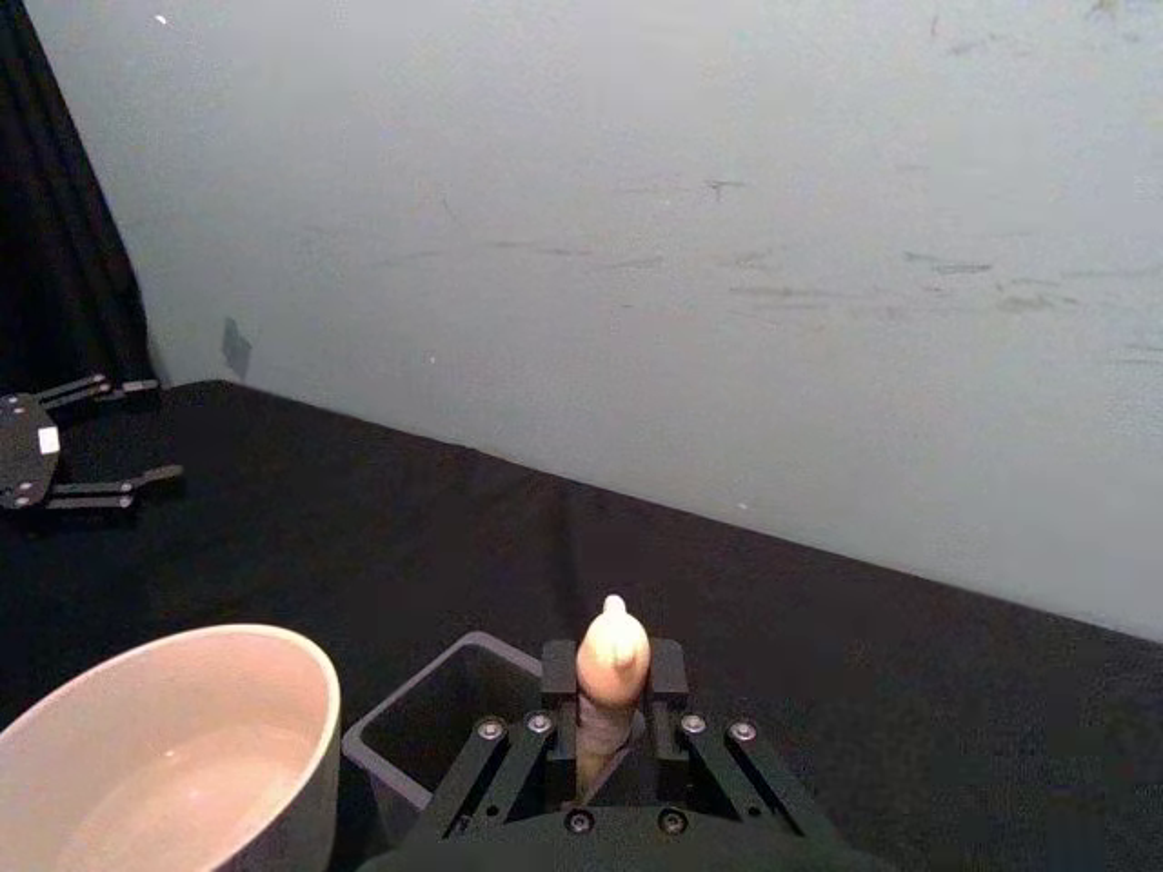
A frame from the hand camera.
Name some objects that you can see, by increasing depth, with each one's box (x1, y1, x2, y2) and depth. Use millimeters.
- gray plastic bin: [342, 632, 542, 847]; 203 mm
- white bowl: [0, 625, 340, 872]; 314 mm
- black curtain: [0, 0, 154, 392]; 861 mm

